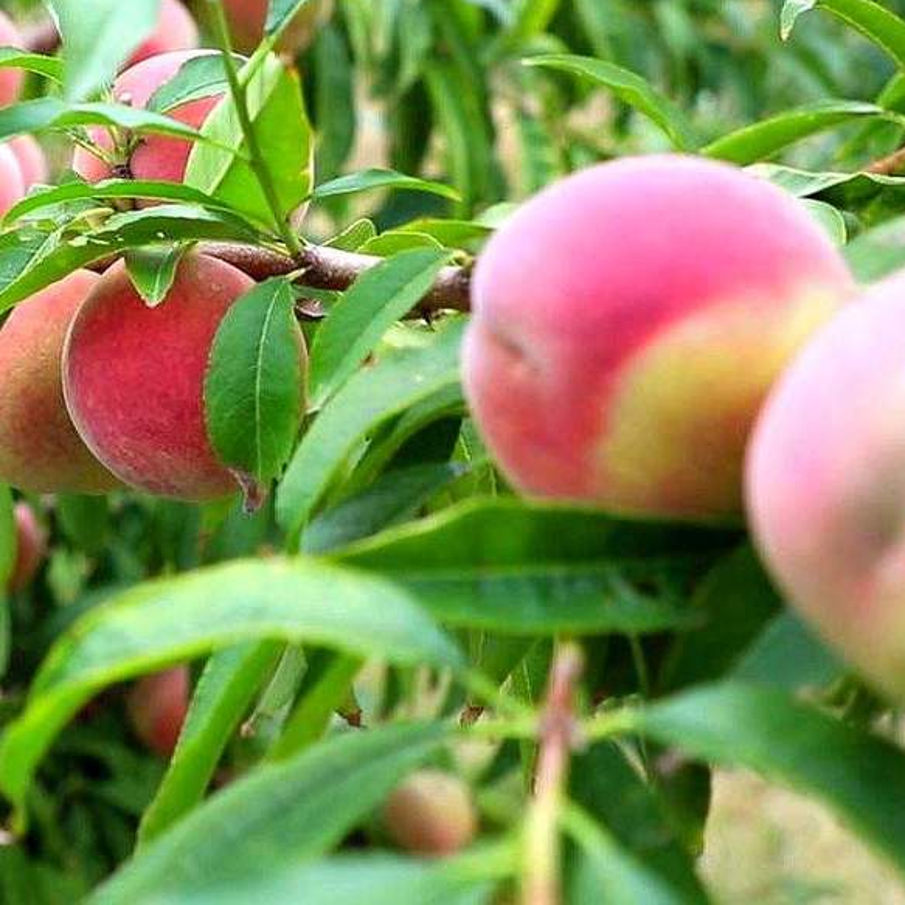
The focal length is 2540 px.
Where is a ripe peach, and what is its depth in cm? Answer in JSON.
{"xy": [643, 329], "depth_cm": 52.5}
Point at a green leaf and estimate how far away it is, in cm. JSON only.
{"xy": [205, 629], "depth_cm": 48.2}
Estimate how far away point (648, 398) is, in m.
0.521
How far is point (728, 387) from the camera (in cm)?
51.6
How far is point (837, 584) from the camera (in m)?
0.467
